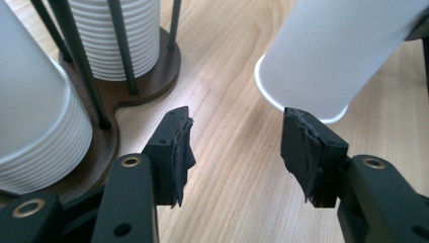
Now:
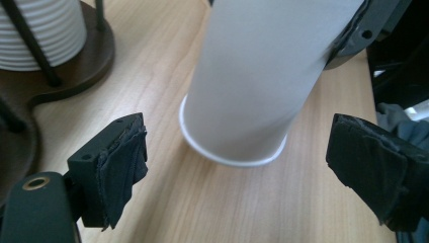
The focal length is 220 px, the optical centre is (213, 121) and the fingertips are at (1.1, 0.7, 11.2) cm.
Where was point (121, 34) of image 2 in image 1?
[186, 53]
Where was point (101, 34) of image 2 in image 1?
[171, 53]
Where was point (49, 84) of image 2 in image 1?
[129, 92]
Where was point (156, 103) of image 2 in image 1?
[211, 116]
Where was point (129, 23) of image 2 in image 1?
[192, 44]
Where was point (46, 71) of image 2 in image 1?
[129, 81]
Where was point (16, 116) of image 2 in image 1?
[107, 116]
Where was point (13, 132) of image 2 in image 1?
[102, 129]
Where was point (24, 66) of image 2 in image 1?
[115, 77]
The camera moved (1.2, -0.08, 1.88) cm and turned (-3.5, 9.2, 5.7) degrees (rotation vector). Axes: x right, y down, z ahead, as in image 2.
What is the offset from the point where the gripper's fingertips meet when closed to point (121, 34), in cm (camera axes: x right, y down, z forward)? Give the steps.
In image 1: (186, 53)
Lens distortion: small
Corrected for the turn = (186, 53) rotated by (3.5, -9.2, -5.7) degrees = (140, 40)
Parallax in x = 140 - 121 = 19 px
Pixels from centre = 140 - 213 = -73 px
Depth = (focal length × move right - pixels from centre × move ahead) / parallax = (220 × 1.2 - (-73) × 1.88) / 19 = (264 - (-137.24)) / 19 = 401.24 / 19 = 21.1 cm
Right of the camera = (x - centre x) × depth / focal length = (121 - 213) × 21.1 / 220 = -8.8 cm
Down from the camera = (y - centre y) × depth / focal length = (34 - 121) × 21.1 / 220 = -8.3 cm
Offset = (right, down, depth) - fingertips = (-8.8, -8.3, 21.1) - (1.1, 0.7, 11.2) = (-9.9, -9.0, 9.9) cm
Between the fingers? no
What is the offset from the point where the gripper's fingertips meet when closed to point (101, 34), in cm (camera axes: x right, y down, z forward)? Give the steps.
In image 1: (171, 53)
Lens distortion: small
Corrected for the turn = (171, 53) rotated by (3.5, -9.2, -5.7) degrees = (124, 41)
Parallax in x = 124 - 101 = 23 px
Pixels from centre = 124 - 213 = -89 px
Depth = (focal length × move right - pixels from centre × move ahead) / parallax = (220 × 1.2 - (-89) × 1.88) / 23 = (264 - (-167.32)) / 23 = 431.32 / 23 = 18.8 cm
Right of the camera = (x - centre x) × depth / focal length = (101 - 213) × 18.8 / 220 = -9.6 cm
Down from the camera = (y - centre y) × depth / focal length = (34 - 121) × 18.8 / 220 = -7.4 cm
Offset = (right, down, depth) - fingertips = (-9.6, -7.4, 18.8) - (1.1, 0.7, 11.2) = (-10.7, -8.1, 7.6) cm
Between the fingers? no
